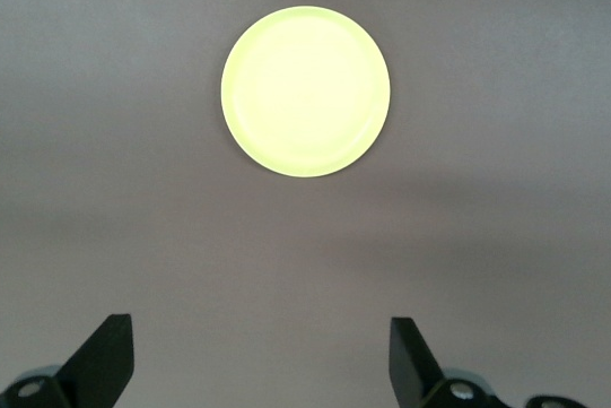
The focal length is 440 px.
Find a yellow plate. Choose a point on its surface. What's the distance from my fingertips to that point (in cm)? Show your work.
Where the fingertips would meet: at (266, 328), depth ~ 16.4 cm
Yellow plate: at (306, 83), depth ~ 49.1 cm
Forward = object depth - fingertip depth = 49.1 - 16.4 = 32.7 cm
Right of the fingertips ~ 2.3 cm
Down from the fingertips ~ -15.6 cm
Distance = sqrt(forward**2 + right**2 + down**2) = sqrt(32.7**2 + 2.3**2 + (-15.6)**2) = 36.3 cm
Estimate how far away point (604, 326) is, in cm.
53.1
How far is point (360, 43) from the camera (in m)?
0.479
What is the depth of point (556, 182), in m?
0.510
